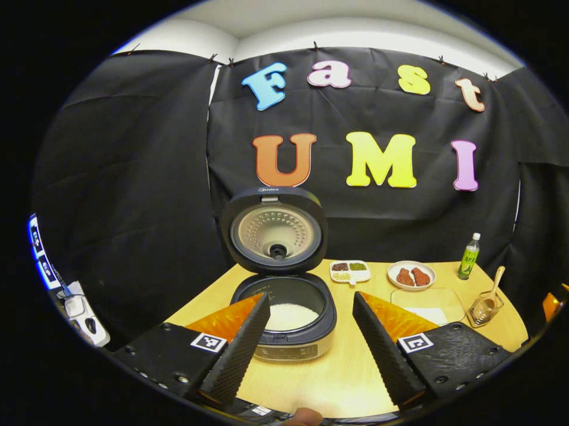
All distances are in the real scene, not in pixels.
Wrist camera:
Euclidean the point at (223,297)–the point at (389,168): 35.4 inches
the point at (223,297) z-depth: 22.1 inches
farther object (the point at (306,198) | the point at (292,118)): The point at (292,118)
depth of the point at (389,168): 29.0 inches
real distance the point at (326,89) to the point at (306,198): 30.6 inches
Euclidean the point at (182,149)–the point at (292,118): 22.7 inches
